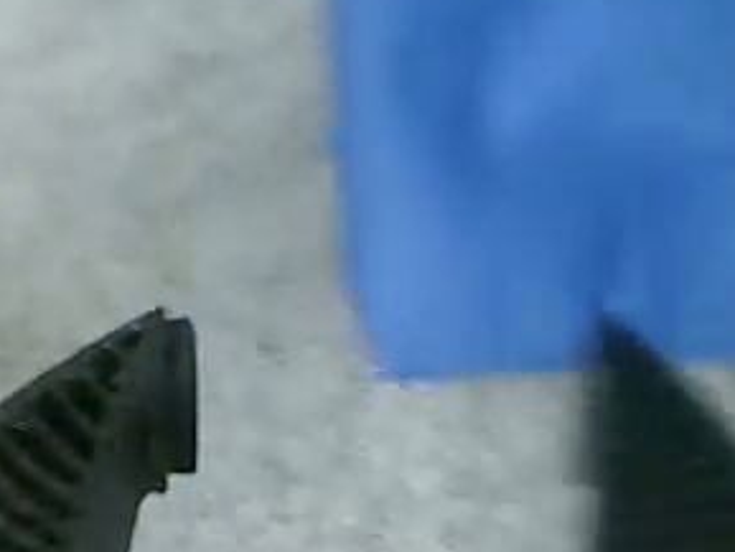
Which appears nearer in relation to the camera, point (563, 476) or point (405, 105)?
point (405, 105)

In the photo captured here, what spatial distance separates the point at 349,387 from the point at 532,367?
43 mm

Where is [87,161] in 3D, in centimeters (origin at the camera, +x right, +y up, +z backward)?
(-6.0, 2.4, -24.2)

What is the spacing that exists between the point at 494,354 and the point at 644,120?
5.5 centimetres

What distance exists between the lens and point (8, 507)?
0.323 ft

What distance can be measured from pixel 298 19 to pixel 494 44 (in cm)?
4.2

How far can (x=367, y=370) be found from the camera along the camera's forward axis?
25.9cm

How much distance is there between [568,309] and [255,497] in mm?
84

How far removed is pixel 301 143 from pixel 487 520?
0.10 metres

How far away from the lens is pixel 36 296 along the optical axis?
0.25 meters

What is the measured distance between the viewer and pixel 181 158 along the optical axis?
24.3 centimetres

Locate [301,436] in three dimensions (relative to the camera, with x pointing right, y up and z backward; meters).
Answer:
(-0.015, -0.036, -0.262)

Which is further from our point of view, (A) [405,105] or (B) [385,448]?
(B) [385,448]

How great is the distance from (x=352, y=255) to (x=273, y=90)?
3.9cm

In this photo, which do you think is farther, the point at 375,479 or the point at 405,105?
the point at 375,479

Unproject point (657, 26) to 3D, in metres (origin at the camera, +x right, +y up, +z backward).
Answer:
(0.055, 0.047, -0.223)

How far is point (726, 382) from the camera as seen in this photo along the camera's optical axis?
0.864ft

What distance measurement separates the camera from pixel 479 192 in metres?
0.23

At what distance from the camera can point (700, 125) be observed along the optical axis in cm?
22.9

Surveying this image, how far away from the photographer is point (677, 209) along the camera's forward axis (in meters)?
0.23

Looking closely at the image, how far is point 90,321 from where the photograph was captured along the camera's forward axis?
9.91 inches
